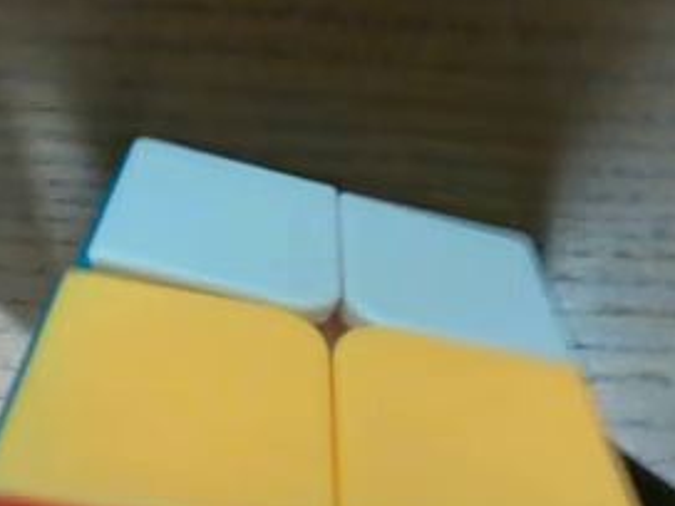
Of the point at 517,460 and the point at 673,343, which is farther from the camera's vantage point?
the point at 673,343

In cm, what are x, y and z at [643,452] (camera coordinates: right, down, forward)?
(4.5, 2.9, 12.4)

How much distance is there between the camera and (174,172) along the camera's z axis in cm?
8.5

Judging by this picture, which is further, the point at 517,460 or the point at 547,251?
the point at 547,251

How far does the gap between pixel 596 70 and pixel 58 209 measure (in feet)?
0.214

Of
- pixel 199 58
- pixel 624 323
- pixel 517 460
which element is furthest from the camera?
pixel 624 323

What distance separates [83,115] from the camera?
90mm

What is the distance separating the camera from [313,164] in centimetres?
9.5

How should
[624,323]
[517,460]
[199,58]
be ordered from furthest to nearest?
[624,323] → [199,58] → [517,460]

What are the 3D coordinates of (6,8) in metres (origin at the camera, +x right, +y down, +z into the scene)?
(-0.036, -0.026, 0.083)

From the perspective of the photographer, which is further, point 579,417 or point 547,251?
point 547,251

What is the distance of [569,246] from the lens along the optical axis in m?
0.103

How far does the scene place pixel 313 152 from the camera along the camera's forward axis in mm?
94

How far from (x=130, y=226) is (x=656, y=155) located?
0.202ft

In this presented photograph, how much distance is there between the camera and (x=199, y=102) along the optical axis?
90mm

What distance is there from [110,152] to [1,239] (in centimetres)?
2.0

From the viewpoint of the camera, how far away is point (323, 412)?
64 mm

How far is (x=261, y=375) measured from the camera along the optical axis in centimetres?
6.4

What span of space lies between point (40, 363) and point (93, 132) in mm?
40

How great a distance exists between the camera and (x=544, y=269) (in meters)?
0.105

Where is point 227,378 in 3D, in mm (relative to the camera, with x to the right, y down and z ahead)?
(-9, 10, 63)

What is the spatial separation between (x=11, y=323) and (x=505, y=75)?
71mm

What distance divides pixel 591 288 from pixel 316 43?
0.159 ft
